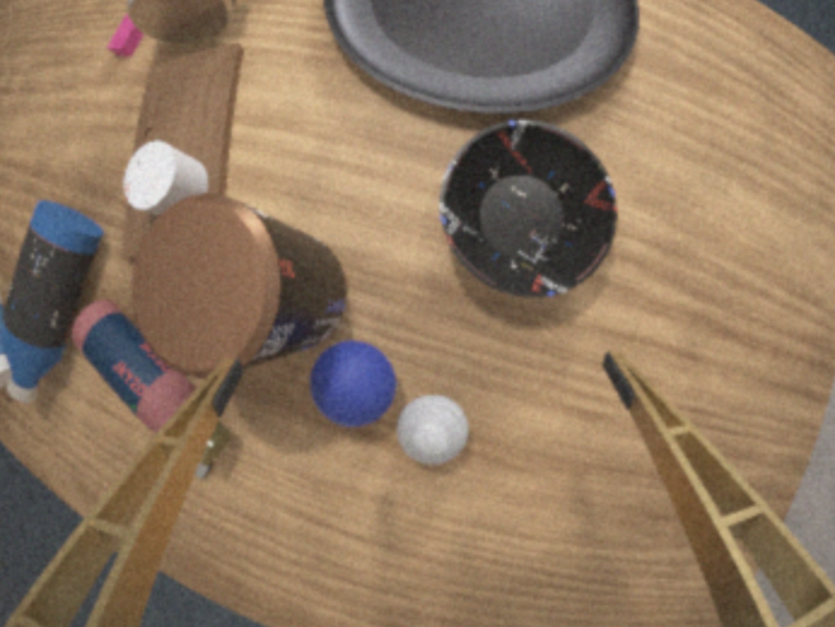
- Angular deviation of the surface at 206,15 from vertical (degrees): 0
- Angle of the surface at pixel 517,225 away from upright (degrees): 90
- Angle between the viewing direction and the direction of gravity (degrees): 5
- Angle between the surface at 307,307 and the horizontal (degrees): 90
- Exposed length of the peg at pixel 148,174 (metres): 0.04
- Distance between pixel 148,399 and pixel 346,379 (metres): 0.13
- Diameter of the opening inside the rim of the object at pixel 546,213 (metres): 0.09
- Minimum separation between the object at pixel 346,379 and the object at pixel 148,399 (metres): 0.07
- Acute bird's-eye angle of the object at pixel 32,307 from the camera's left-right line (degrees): 61
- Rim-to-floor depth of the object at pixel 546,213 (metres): 0.03
